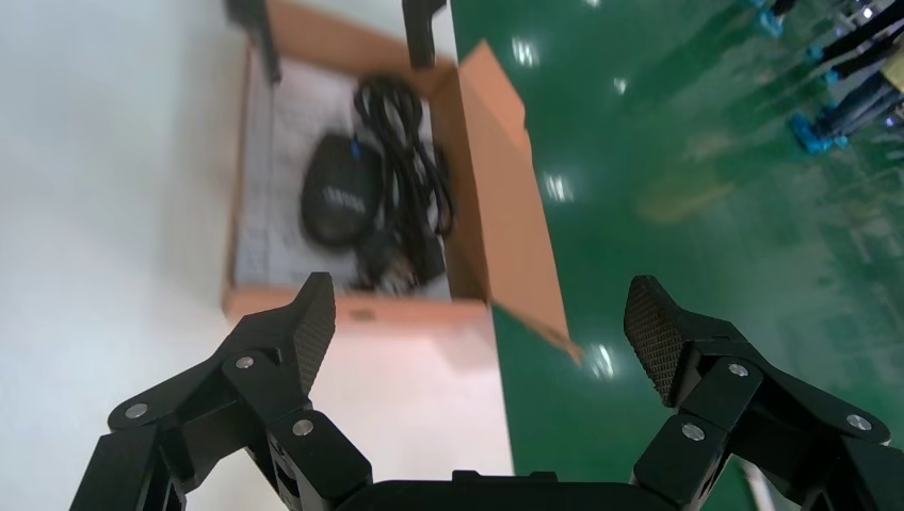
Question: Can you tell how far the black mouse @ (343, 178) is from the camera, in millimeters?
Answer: 344 mm.

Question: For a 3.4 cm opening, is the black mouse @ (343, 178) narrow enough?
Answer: No.

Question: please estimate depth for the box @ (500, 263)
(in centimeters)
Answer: 36.5 cm.

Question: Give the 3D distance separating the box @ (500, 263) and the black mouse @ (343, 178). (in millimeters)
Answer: 135 mm.

